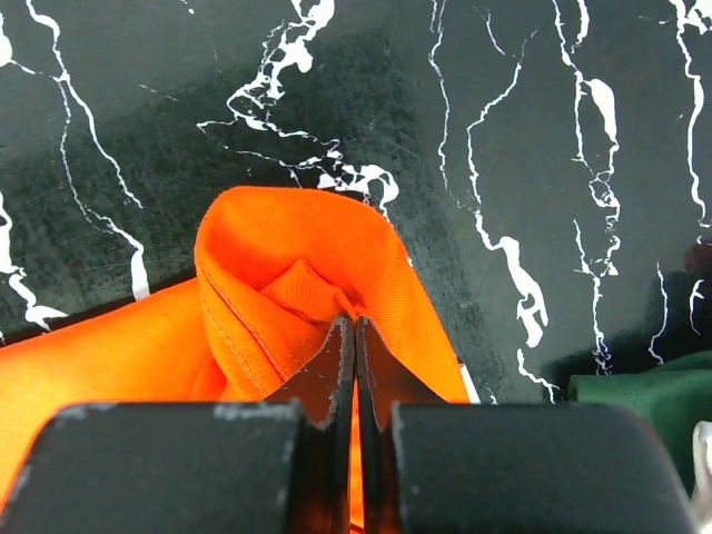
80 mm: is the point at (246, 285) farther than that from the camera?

Yes

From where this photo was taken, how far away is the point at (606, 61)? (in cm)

~17.5 cm

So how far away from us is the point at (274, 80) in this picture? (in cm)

~15.7 cm

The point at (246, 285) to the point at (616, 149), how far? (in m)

~0.162 m

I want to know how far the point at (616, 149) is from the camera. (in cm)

~18.3 cm

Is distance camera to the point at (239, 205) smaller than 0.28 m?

Yes

